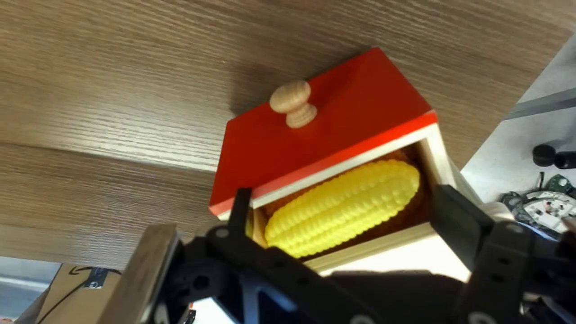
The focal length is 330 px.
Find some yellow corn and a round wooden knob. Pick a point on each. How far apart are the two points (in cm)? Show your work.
Yellow corn: pixel (354, 201), depth ≈ 16.8 cm
Round wooden knob: pixel (289, 99), depth ≈ 17.2 cm
Difference across the image ≈ 6.3 cm
Depth difference = 17.2 − 16.8 = 0.4 cm
Total distance = √(difference across the image² + depth difference²) = √(6.3² + 0.4²) = 6.3 cm
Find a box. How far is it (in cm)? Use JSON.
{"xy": [372, 124], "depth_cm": 15.3}
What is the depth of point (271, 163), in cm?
16.7
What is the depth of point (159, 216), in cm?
30.8
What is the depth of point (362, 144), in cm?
14.7
